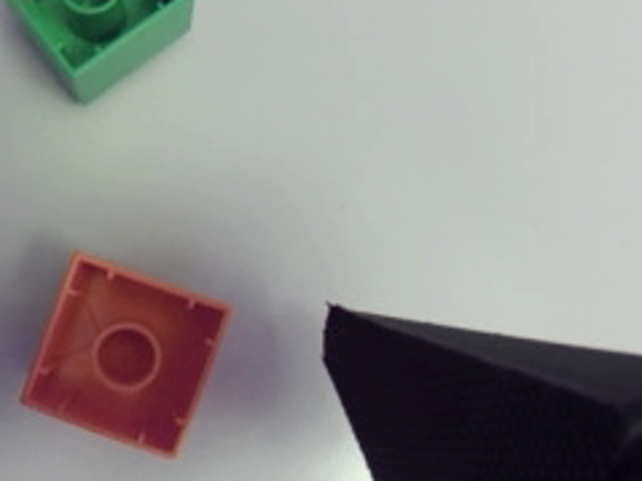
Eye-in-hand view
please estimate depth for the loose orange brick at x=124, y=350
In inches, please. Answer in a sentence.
The range from the camera to the loose orange brick at x=124, y=350 is 4.4 inches.
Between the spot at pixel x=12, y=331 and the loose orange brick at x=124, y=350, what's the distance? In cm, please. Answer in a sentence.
The straight-line distance between the spot at pixel x=12, y=331 and the loose orange brick at x=124, y=350 is 3.2 centimetres.
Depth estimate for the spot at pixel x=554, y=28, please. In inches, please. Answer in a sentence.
Seen from the camera, the spot at pixel x=554, y=28 lies at a depth of 6.6 inches.
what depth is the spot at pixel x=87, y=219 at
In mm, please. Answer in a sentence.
The spot at pixel x=87, y=219 lies at roughly 129 millimetres from the camera.
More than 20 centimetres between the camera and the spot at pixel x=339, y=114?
No.
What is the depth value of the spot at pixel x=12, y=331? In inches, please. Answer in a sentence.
In camera coordinates, the spot at pixel x=12, y=331 has a depth of 4.8 inches.
